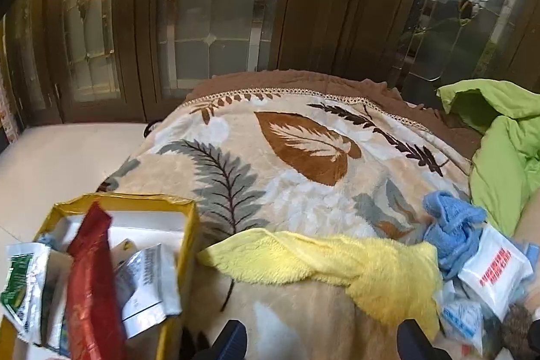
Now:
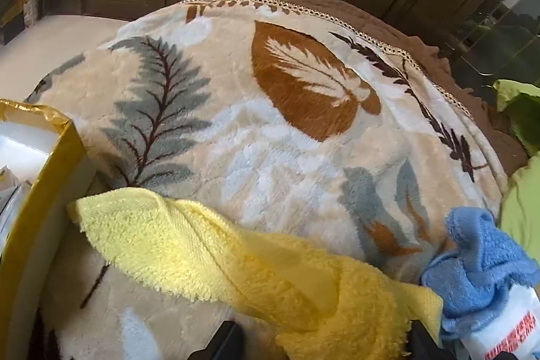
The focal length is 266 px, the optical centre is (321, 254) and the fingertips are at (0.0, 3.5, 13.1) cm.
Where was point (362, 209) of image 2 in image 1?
[370, 215]
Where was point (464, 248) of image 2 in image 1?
[438, 216]
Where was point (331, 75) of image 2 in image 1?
[323, 140]
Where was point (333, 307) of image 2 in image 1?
[368, 263]
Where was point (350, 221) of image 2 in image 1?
[366, 223]
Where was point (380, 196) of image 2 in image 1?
[378, 206]
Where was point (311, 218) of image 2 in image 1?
[345, 228]
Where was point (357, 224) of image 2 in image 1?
[371, 224]
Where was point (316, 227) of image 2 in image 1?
[349, 232]
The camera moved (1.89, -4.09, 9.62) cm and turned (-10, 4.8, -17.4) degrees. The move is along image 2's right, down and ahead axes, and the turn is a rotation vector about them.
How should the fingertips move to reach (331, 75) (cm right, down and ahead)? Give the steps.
Same point in image 1: (323, 140)
Lens distortion: too large to triangulate
Estimated depth ≈ 17.8 cm
Right of the camera ≈ 0.8 cm
Down from the camera ≈ -14.4 cm
Offset = (right, down, depth) - fingertips = (0.8, -14.4, 17.8) - (0.0, 3.5, 13.1) = (0.8, -17.9, 4.7) cm
Between the fingers? no
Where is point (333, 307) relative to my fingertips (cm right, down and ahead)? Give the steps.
Same point in image 1: (368, 263)
Lens distortion: small
With the camera's turn undone = (368, 263) rotated by (10, -4.8, 17.4) degrees = (348, 227)
Disparity in y = 227 - 307 = -80 px
Pixels from centre = 227 - 254 = -27 px
Depth = (focal length × move down - pixels from centre × move ahead) / disparity = (266 × (-4.09) - (-27) × 9.62) / (-80) = (-1087.94 - (-259.74)) / (-80) = -828.2 / (-80) = 10.4 cm
Right of the camera = (x - centre x) × depth / focal length = (333 - 321) × 10.4 / 266 = 0.5 cm
Down from the camera = (y - centre y) × depth / focal length = (307 - 254) × 10.4 / 266 = 2.1 cm
Offset = (right, down, depth) - fingertips = (0.5, 2.1, 10.4) - (0.0, 3.5, 13.1) = (0.5, -1.4, -2.7) cm
Between the fingers? no
